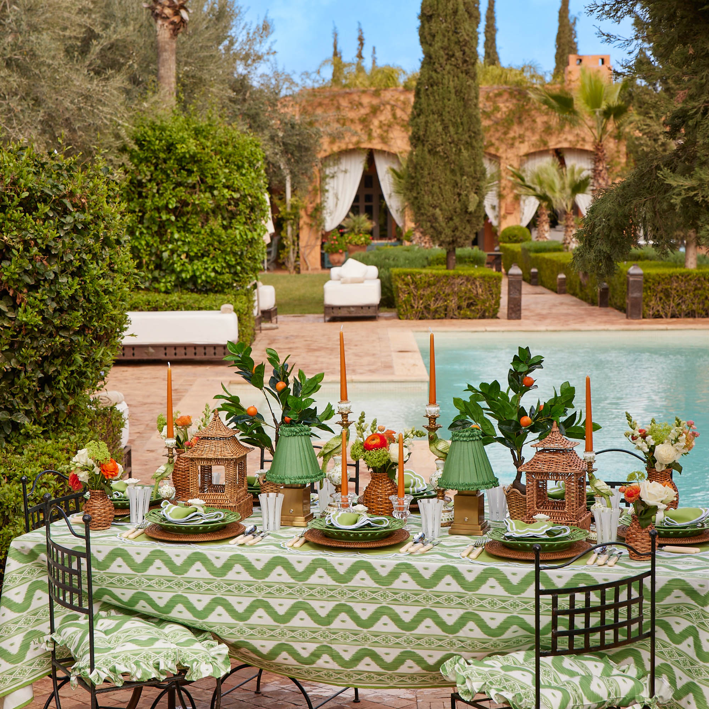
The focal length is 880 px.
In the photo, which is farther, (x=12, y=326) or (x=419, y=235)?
(x=419, y=235)

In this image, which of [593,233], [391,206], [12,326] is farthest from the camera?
[391,206]

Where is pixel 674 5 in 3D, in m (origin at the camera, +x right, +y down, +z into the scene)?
(1.43, -1.56, 3.91)

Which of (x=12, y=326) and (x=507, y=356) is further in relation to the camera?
(x=507, y=356)

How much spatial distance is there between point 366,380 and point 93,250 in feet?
17.3

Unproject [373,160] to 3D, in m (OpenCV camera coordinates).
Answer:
(0.63, -6.37, 28.73)

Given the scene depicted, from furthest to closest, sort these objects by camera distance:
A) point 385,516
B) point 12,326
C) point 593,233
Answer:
point 593,233 → point 12,326 → point 385,516

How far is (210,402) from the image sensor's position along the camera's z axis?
8.00m

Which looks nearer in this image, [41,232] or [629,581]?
[629,581]

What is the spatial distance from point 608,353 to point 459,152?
534 centimetres

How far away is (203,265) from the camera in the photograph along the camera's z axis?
38.1 feet

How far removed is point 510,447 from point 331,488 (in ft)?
2.19

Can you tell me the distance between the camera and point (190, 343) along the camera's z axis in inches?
428

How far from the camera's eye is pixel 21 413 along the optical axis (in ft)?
13.4

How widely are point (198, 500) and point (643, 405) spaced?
22.8 ft

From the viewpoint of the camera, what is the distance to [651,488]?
8.27 feet

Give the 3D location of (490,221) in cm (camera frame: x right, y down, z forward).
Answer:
(433, -424, 2803)

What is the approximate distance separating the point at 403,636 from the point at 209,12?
58.1 feet

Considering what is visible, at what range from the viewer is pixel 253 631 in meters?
2.64

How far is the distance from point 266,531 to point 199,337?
8184 mm

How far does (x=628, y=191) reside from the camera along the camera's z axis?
4.46m

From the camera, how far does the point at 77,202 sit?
4125mm

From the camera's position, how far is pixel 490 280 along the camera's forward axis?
14.9 metres
